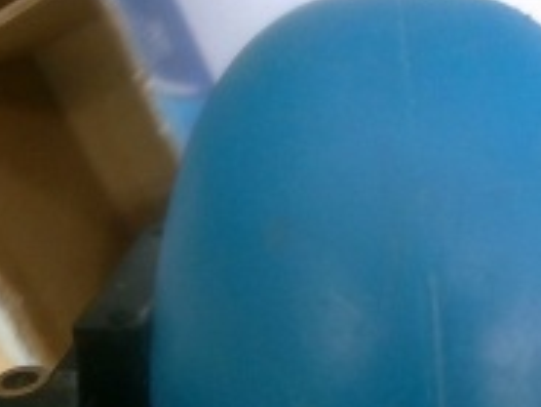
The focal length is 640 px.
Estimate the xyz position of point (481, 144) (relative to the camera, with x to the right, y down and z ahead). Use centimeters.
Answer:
(2.4, -0.7, 7.1)

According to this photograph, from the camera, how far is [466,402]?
0.060 metres

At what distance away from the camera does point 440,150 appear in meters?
0.071

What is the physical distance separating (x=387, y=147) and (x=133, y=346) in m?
0.039

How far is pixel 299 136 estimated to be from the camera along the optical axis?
74mm

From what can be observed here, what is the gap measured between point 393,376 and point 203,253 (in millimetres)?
27

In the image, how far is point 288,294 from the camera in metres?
0.067

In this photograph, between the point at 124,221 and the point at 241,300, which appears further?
the point at 124,221

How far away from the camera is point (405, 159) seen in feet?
0.231

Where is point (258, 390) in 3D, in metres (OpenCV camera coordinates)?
(-0.001, 0.020, 0.066)

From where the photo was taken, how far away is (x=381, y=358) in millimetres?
63

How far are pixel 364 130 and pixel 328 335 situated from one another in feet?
0.078

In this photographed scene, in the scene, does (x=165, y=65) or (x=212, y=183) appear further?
(x=165, y=65)

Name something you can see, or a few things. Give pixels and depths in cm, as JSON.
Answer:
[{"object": "bottle", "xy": [413, 270], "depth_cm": 6.5}]

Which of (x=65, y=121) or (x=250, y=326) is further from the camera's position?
(x=65, y=121)

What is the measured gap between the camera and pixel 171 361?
0.244 ft

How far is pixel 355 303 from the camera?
0.065m
